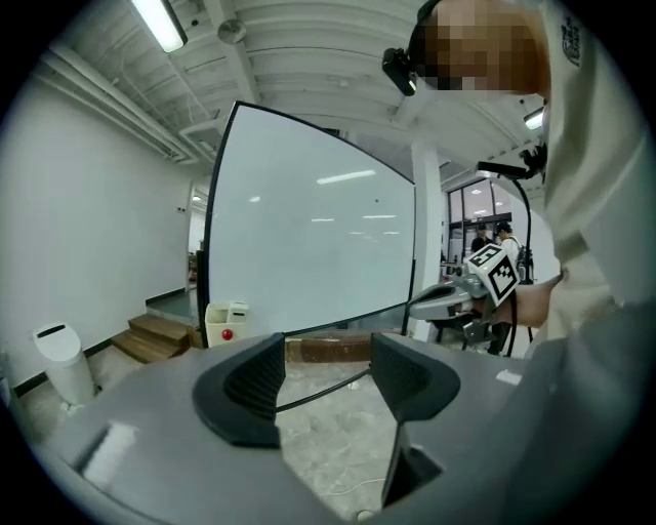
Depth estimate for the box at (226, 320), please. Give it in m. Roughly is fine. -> about 0.4 m
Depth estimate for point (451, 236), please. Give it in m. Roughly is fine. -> about 6.2 m
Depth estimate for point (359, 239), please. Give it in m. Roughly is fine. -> about 0.7 m
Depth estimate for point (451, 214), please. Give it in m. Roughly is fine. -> about 6.2 m
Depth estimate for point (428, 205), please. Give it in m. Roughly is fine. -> about 1.5 m
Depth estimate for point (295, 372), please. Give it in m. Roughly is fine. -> about 1.3 m
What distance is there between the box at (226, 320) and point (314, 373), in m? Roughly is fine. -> about 1.3 m
